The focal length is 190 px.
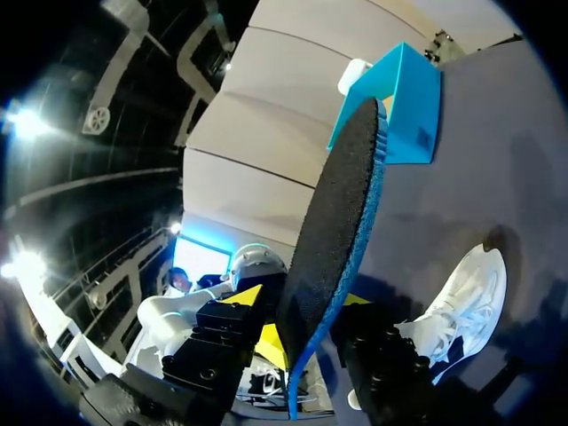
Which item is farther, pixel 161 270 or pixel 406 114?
pixel 161 270

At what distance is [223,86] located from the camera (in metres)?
1.46

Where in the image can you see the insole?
(332,232)

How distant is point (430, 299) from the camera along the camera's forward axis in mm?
236

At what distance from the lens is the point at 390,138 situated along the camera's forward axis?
0.31 m

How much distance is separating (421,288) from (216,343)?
1.122 feet

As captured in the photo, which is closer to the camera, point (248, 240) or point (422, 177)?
point (422, 177)

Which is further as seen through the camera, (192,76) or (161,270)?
(161,270)

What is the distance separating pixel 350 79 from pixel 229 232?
201.9 cm

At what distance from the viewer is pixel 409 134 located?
0.29m

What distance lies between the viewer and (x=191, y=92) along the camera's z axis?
4042mm

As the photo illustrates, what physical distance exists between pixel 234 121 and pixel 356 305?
70.93 inches

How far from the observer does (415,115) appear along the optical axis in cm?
28.6

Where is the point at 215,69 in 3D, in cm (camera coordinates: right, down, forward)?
(-260.6, -479.1, 416.0)

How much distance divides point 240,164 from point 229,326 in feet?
5.17

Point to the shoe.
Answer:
(461, 306)

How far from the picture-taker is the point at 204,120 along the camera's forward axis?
1.43m

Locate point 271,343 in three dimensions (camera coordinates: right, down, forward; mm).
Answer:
(-17, 84, 104)

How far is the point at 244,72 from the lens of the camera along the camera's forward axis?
4.512ft
